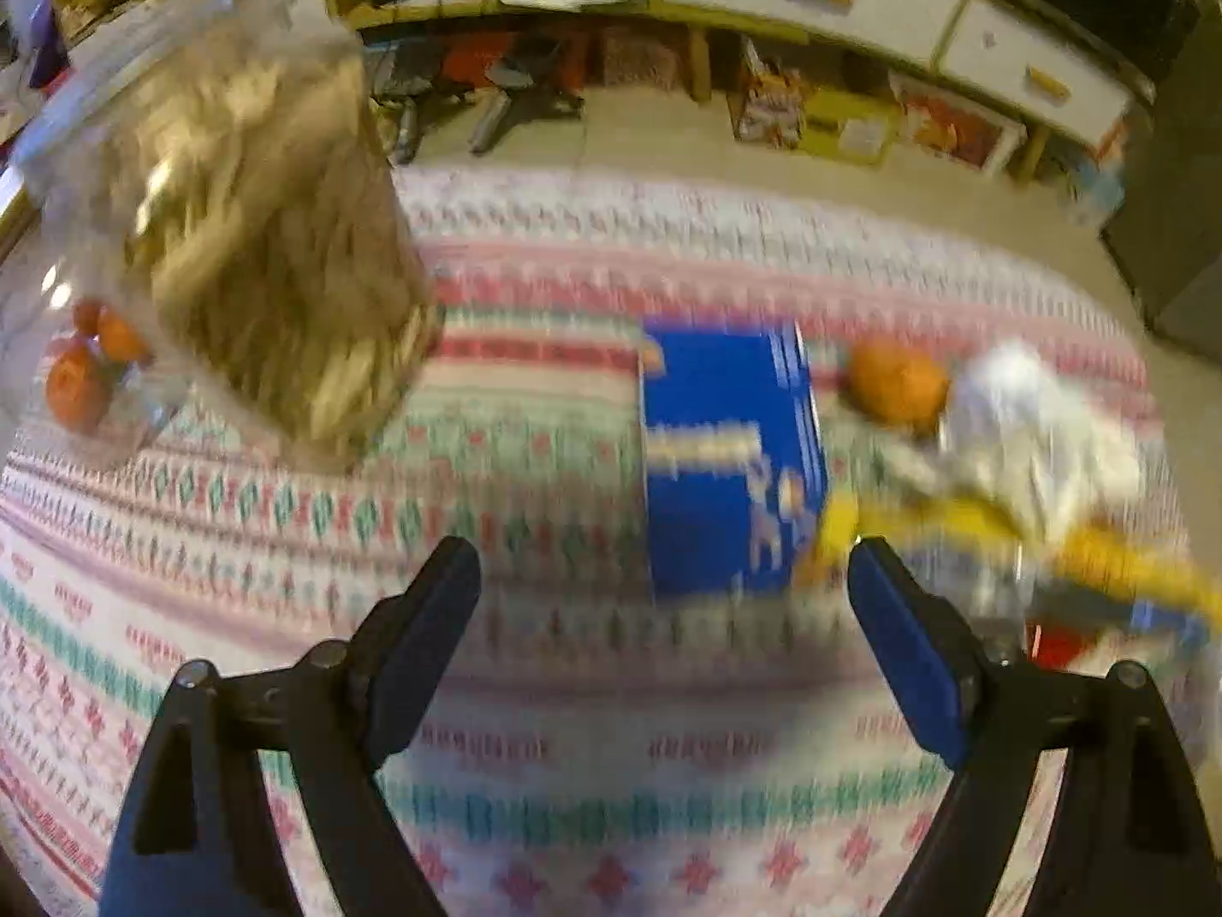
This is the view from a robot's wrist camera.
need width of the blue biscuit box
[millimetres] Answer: 55mm
